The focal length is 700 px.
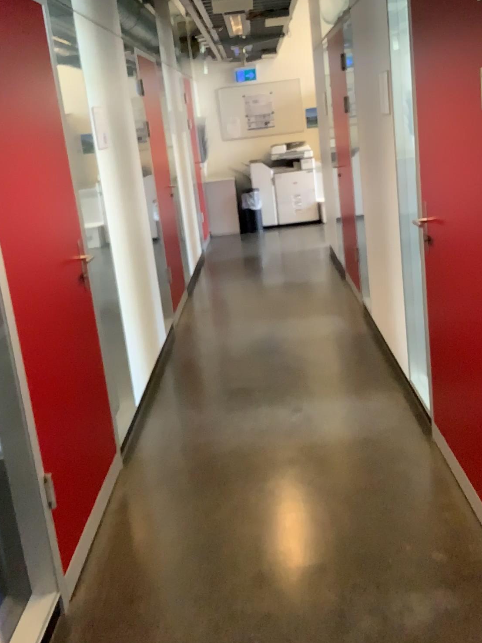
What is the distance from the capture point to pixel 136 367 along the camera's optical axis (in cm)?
413

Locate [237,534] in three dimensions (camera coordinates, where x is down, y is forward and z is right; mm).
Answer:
(823, 2775, -14)

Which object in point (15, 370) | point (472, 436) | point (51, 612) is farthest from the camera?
point (472, 436)

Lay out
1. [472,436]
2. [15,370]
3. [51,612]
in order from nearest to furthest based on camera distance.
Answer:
[15,370], [51,612], [472,436]

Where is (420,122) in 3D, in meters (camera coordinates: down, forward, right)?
(-0.77, 2.67, 0.70)

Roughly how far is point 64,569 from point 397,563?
119cm

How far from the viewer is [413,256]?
3.37 metres

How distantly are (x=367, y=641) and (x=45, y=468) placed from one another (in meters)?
1.15

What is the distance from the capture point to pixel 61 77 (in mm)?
3079

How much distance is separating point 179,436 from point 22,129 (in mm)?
1829

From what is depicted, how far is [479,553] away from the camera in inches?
97.0

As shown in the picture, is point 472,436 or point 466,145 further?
point 472,436

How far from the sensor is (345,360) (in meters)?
4.46

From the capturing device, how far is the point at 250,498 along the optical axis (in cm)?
302

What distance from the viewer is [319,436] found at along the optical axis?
3499 millimetres

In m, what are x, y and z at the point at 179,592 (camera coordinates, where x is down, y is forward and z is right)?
(0.93, 2.47, -0.21)

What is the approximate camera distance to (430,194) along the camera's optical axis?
2.73m

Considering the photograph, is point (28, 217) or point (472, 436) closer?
point (28, 217)

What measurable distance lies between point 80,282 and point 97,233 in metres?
0.67

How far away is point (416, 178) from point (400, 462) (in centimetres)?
124

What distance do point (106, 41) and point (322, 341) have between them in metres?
2.39

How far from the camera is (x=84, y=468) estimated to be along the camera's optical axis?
2916mm
